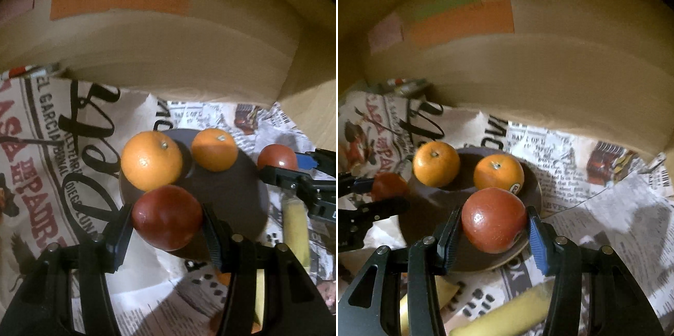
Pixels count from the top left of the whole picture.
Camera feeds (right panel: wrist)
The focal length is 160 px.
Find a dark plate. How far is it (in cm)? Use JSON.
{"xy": [531, 186], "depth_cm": 20.6}
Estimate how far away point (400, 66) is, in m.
0.263
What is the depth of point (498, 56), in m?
0.206
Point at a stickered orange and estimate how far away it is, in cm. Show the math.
Position in the image: (497, 172)
Edge pixels: (474, 169), (524, 176)
Size in pixels = sqrt((524 - 474)^2 + (176 - 169)^2) = 50 px
Physical size ≈ 6.1 cm
Distance from the camera = focal length * physical size / size in pixels = 160 * 6.1 / 50 = 19.5 cm
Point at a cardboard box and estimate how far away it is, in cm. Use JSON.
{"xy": [549, 90], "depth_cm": 22.0}
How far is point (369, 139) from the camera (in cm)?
27.2
